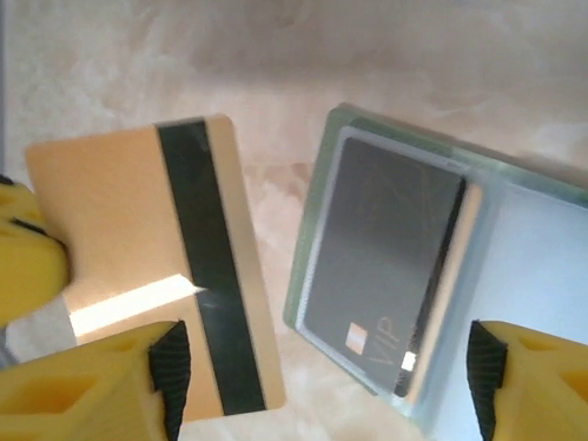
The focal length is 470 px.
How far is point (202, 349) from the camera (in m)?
0.13
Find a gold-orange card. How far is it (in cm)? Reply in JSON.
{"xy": [114, 235], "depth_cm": 12.2}
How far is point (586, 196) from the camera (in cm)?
13.4
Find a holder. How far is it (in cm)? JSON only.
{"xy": [562, 270], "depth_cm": 13.4}
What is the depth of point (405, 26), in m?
0.17
